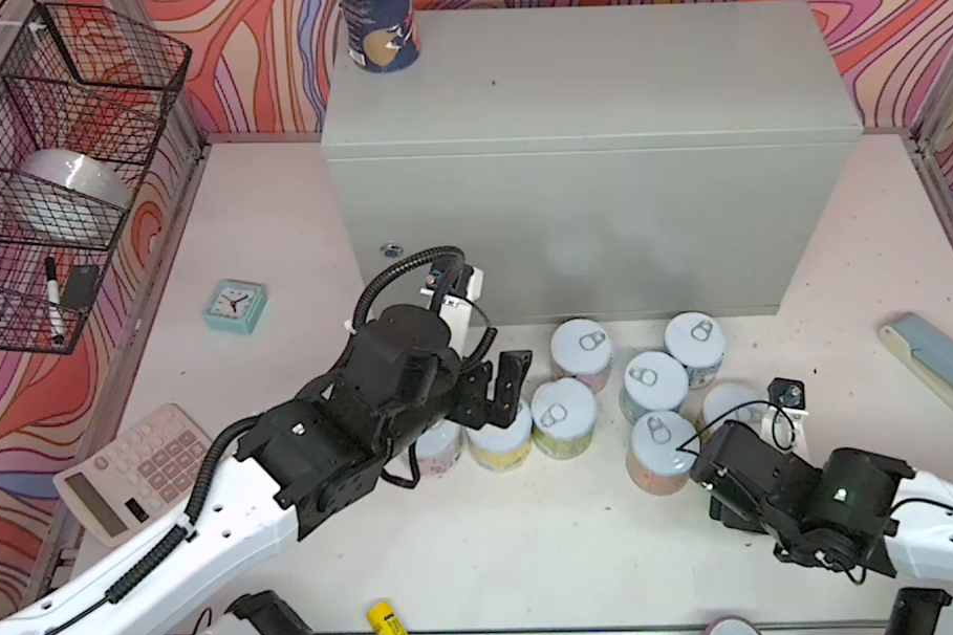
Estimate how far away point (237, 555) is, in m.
0.491
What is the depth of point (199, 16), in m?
1.096
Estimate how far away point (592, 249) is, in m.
1.036
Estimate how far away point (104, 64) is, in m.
0.996
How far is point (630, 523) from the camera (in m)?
0.857
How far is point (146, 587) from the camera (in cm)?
45.2
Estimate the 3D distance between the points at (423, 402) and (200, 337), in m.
0.532
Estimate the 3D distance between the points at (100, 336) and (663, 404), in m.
0.727
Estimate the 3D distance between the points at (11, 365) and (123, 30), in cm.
38.7
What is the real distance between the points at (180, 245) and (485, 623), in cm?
66.5
